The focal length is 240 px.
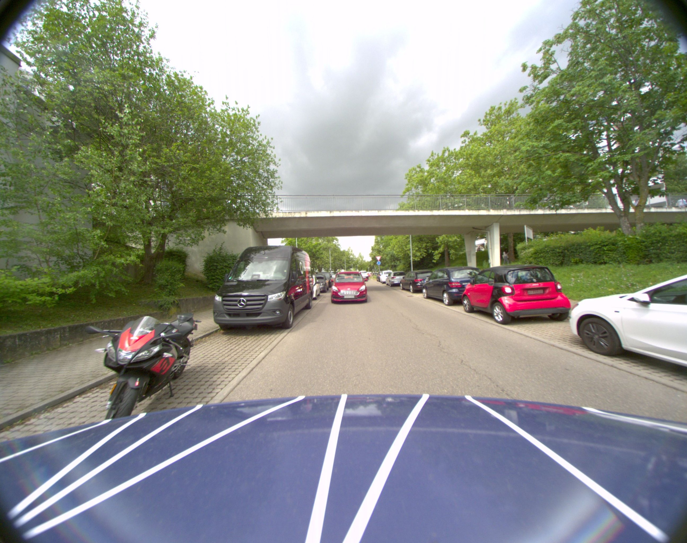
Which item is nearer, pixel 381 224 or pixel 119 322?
pixel 119 322

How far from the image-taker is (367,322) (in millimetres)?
8080

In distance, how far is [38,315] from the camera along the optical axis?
6001 millimetres

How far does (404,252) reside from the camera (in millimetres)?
35061

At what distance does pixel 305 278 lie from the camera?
9.70m

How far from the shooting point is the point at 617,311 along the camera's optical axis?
374 cm

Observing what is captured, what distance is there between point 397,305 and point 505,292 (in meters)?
5.83

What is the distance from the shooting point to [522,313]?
602 centimetres

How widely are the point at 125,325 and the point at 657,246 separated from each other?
17.3 metres

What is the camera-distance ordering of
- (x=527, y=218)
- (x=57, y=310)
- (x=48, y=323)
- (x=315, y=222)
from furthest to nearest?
(x=527, y=218)
(x=315, y=222)
(x=57, y=310)
(x=48, y=323)

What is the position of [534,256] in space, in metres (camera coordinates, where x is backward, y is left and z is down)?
(-13.13, -10.32, -0.94)

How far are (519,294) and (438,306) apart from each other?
15.9 feet

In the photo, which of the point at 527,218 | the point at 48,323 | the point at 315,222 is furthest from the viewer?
the point at 527,218

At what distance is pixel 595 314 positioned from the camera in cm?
408

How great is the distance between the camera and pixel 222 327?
5.87m

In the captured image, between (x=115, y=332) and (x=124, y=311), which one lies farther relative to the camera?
(x=124, y=311)

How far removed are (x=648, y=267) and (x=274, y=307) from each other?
12.9 meters

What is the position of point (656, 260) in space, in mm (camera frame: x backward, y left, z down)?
(-8544, -11051, -498)

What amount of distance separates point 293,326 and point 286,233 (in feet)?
45.5

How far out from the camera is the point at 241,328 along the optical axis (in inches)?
230

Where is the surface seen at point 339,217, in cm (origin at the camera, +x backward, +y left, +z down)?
(-1690, 35, -397)

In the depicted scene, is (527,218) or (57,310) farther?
(527,218)

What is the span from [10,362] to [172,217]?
6.86 meters
